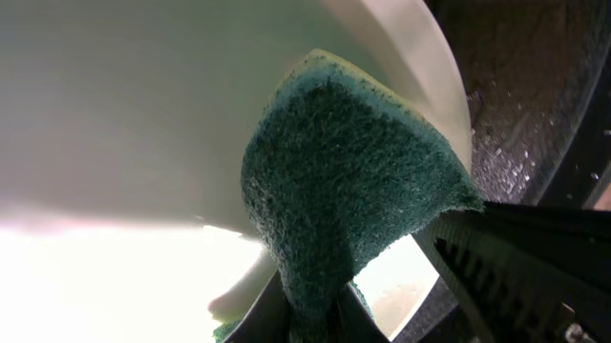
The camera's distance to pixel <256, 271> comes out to 12cm.
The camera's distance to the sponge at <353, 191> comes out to 7cm.
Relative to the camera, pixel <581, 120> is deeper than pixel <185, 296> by 3cm.
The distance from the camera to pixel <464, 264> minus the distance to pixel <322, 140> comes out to 4cm.
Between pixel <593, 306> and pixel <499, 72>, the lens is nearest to pixel <593, 306>.
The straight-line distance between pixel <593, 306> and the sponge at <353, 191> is 6cm.
